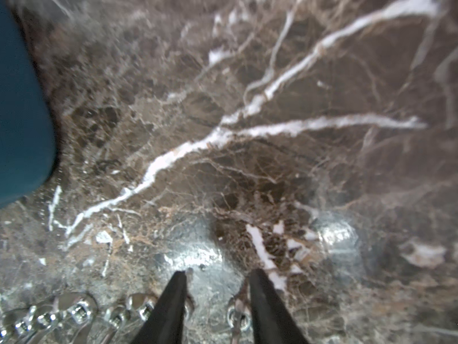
Relative to the end effector, the small silvery metal wing nut at (238, 318) falls on the right.
